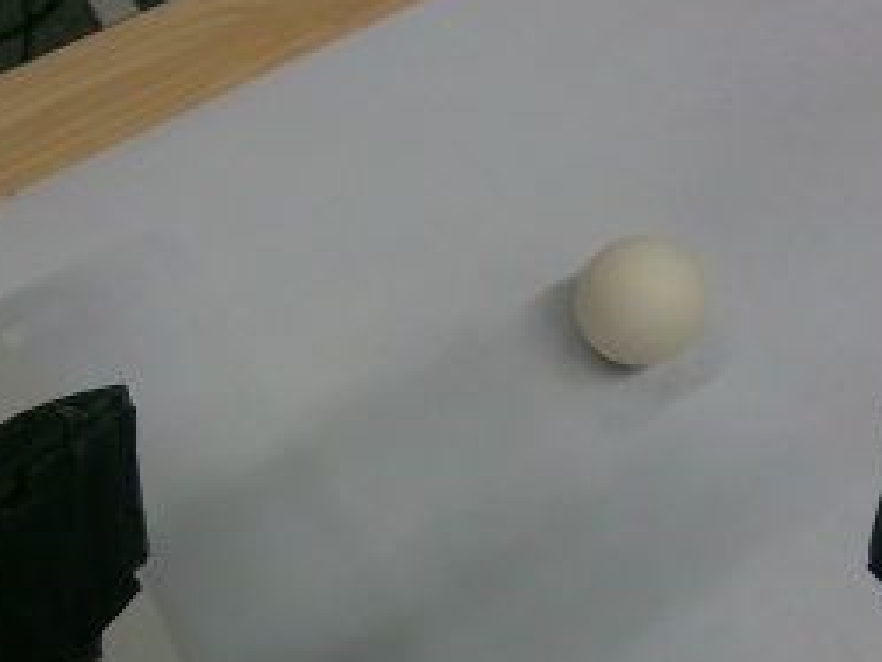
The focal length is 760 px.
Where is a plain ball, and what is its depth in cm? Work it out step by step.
Position in the image: (642, 285)
Endpoints: (575, 302), (705, 302)
Size in the image = 705 - 575 = 130 px
Actual size ≈ 3.8 cm
Distance from the camera = focal length · actual size / size in the image = 760 · 3.8 / 130 = 22.2 cm
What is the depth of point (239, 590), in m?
0.22
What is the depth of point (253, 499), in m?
0.23
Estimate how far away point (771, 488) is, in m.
0.23
